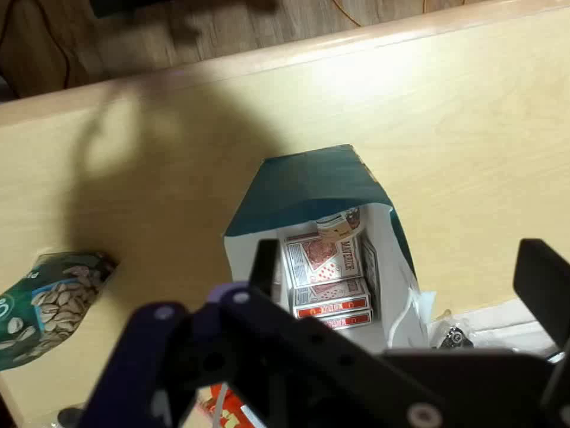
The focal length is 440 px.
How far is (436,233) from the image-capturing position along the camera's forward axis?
0.566 meters

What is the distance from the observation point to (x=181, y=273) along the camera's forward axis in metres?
0.578

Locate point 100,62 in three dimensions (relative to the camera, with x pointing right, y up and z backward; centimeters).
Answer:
(-50.7, 41.9, -125.3)

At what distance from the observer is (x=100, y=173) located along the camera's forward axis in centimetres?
54.3

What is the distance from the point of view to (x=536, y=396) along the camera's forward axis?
0.080 meters

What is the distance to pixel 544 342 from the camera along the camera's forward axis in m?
0.600

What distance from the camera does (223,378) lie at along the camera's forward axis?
0.119 meters

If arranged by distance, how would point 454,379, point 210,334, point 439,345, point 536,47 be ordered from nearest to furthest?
point 454,379 → point 210,334 → point 536,47 → point 439,345

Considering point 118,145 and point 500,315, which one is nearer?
point 118,145

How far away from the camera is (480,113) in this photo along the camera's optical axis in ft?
1.716

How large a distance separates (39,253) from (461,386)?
1.964 feet

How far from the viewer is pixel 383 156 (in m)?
0.536

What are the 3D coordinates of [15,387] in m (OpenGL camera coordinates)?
(-0.368, -0.238, -0.630)

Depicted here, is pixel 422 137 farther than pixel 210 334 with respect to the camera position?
Yes

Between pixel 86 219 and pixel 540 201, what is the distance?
583mm

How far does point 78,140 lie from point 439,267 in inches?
18.94

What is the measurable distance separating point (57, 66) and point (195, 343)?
1365mm

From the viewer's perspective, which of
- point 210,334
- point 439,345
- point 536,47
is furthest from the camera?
point 439,345

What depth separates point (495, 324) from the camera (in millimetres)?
599

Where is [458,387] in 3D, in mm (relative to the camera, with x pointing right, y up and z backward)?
(34, -34, -84)

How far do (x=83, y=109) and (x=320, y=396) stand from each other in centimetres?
52.4

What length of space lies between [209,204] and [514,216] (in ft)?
1.312

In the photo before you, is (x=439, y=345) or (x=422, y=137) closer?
(x=422, y=137)
